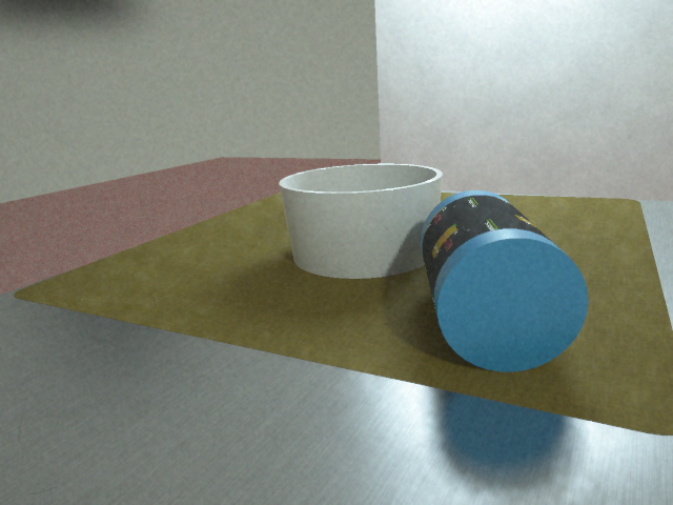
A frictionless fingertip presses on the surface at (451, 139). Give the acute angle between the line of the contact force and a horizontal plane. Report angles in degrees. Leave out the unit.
0
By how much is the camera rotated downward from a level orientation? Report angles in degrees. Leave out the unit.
18
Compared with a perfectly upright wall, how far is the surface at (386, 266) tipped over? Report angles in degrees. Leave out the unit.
6
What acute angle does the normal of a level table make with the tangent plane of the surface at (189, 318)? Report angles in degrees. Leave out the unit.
90
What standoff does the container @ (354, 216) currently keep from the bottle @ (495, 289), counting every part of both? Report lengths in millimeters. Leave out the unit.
8
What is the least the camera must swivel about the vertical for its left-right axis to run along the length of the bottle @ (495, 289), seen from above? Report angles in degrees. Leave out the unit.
85
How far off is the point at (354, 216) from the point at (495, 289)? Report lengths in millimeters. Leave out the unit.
144
